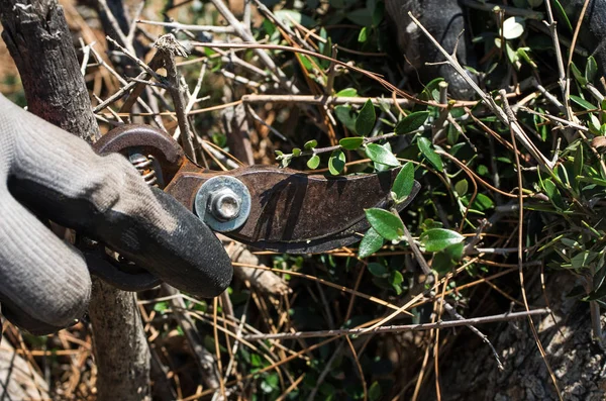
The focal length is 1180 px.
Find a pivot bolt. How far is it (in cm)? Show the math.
Position in the image: (223, 203)
Endpoints: (207, 180), (238, 227)
Apparent size = sqrt((238 - 207)^2 + (227 - 180)^2) = 56 px
Real size: about 2.1 cm
Distance = focal length * real size / apparent size = 1180 * 2.1 / 56 = 44.2 cm
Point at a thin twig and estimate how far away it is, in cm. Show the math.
Position in the image: (400, 326)
Endpoints: (245, 338), (548, 311)
Apparent size = sqrt((548 - 245)^2 + (338 - 311)^2) = 304 px
Real size: about 12.3 cm
Distance = focal length * real size / apparent size = 1180 * 12.3 / 304 = 47.7 cm
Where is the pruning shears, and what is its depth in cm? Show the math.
Position in the image: (258, 194)
Endpoints: (97, 152), (400, 209)
Apparent size = sqrt((400 - 97)^2 + (209 - 152)^2) = 308 px
Real size: about 11.7 cm
Distance = focal length * real size / apparent size = 1180 * 11.7 / 308 = 44.8 cm
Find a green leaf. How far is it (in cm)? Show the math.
Position in the image: (439, 238)
Endpoints: (419, 240), (463, 236)
Apparent size = sqrt((463 - 419)^2 + (240 - 236)^2) = 44 px
Real size: about 1.6 cm
Distance = focal length * real size / apparent size = 1180 * 1.6 / 44 = 42.9 cm
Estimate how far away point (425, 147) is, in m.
0.484
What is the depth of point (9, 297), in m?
0.370
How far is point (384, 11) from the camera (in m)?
0.539
